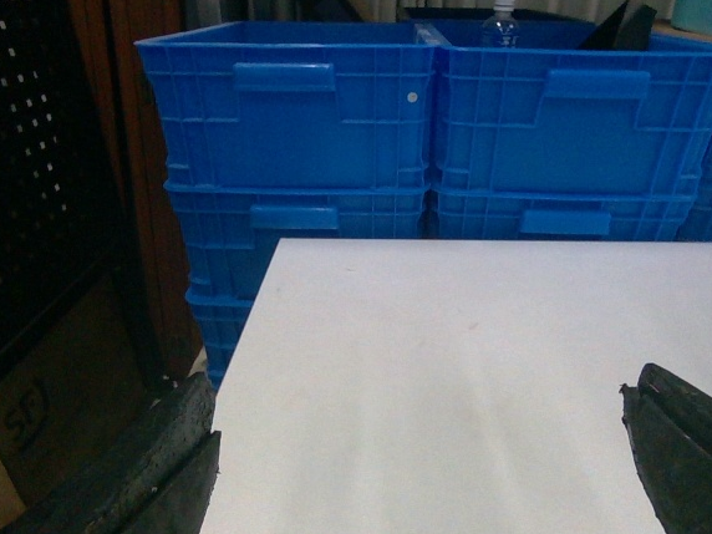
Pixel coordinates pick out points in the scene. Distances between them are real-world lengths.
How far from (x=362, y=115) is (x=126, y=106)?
2.106 ft

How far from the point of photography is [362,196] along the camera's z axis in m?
0.59

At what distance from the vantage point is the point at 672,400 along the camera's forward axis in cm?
8.4

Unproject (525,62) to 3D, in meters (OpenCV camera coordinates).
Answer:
(0.173, -0.208, 0.507)

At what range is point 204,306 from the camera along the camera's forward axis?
0.67m

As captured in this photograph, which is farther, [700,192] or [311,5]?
[311,5]

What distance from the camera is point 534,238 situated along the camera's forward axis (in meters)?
0.60

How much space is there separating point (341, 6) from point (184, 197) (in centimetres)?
93.4

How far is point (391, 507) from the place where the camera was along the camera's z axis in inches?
11.56

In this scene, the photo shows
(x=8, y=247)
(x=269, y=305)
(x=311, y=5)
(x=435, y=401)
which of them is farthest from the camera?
(x=311, y=5)

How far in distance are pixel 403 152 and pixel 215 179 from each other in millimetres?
215

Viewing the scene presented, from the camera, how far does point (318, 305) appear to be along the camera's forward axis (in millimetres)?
483

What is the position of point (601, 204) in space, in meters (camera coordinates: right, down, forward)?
(0.288, -0.073, 0.578)

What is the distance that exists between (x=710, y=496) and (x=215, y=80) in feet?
1.77

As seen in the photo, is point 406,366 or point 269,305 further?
point 269,305

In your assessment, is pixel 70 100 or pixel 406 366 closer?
pixel 406 366

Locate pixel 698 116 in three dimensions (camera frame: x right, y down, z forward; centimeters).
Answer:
(36.6, -16.2, 52.2)

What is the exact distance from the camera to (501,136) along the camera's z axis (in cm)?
55.0

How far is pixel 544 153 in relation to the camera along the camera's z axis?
55.4 cm

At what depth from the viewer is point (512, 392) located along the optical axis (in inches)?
14.83

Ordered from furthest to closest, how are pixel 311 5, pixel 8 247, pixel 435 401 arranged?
pixel 311 5
pixel 8 247
pixel 435 401

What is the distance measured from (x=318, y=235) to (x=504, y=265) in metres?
0.22

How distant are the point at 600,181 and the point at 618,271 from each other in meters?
0.11
